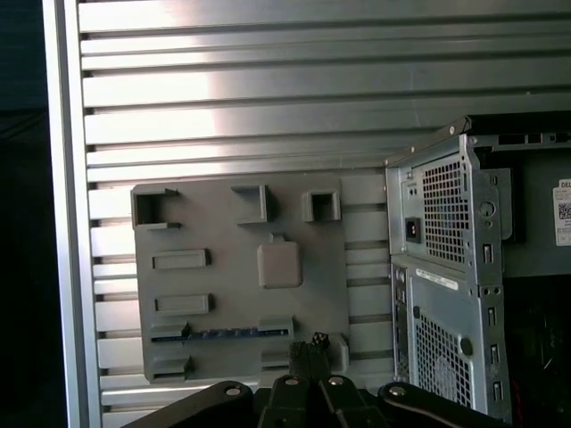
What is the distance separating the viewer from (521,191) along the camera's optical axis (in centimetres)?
21.4

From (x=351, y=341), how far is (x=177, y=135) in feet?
0.95

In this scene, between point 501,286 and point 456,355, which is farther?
point 456,355

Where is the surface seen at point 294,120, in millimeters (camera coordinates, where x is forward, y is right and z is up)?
(378, 11, 105)

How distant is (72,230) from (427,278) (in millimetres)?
355

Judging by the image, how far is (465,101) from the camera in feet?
1.25

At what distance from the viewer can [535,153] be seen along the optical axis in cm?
22.0

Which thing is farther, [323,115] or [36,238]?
[36,238]

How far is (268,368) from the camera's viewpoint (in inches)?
13.93

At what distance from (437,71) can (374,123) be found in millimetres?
90

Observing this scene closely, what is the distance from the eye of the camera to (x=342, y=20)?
37.8 centimetres

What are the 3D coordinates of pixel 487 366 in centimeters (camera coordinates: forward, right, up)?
(20.8, 12.1, -8.8)

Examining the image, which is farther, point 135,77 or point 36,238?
point 36,238

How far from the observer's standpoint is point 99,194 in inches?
14.74

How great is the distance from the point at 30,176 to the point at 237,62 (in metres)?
1.11

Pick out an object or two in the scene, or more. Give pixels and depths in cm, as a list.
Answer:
- holder (264, 204): 33.2 cm

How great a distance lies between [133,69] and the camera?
37.5 centimetres

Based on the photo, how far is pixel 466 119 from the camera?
209mm
